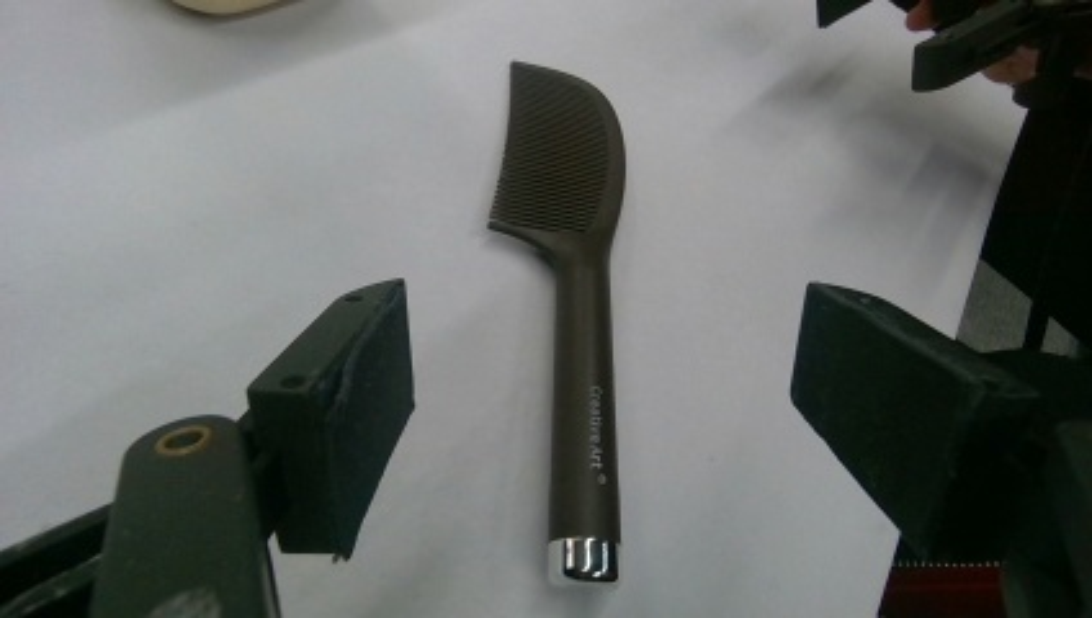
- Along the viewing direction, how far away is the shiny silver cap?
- About 5.3 inches
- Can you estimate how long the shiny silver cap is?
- About 0.6 inches
